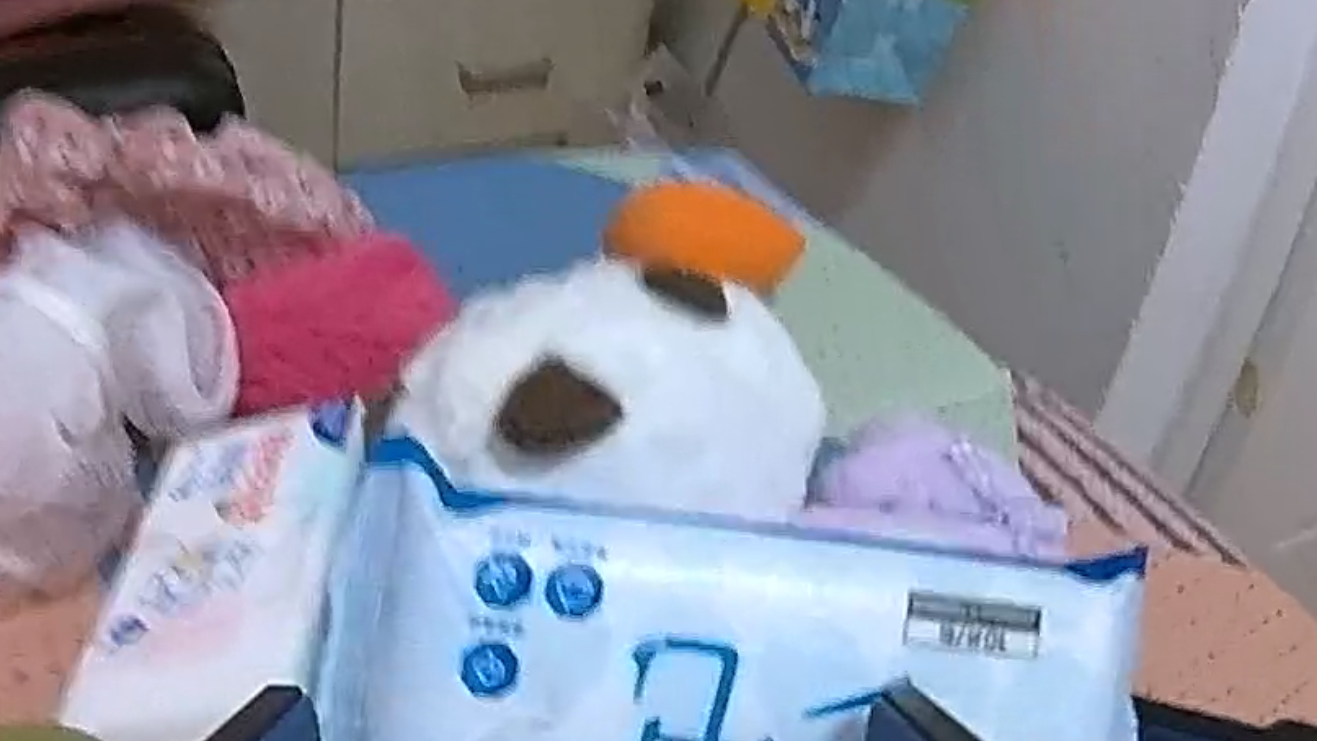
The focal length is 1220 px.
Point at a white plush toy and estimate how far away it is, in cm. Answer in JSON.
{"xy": [627, 386], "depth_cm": 19.6}
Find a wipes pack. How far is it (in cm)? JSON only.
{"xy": [589, 725], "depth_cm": 16.5}
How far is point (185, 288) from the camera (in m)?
0.237
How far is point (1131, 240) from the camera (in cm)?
75.9
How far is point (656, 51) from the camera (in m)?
1.192
